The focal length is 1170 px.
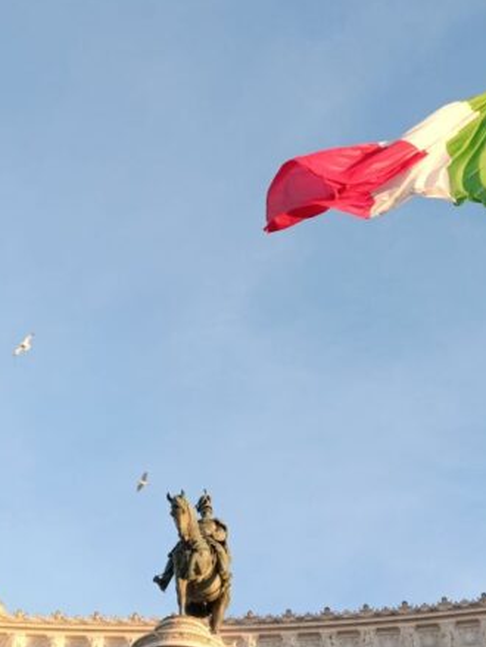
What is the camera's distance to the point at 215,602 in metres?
31.9

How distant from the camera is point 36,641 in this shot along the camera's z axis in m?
72.7

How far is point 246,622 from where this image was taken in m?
72.7

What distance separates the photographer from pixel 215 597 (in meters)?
31.8

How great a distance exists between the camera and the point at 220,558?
105ft

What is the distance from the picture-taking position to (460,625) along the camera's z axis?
6955 centimetres

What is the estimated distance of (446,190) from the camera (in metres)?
21.0

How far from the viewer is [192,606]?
103 ft

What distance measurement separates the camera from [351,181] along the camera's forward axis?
839 inches
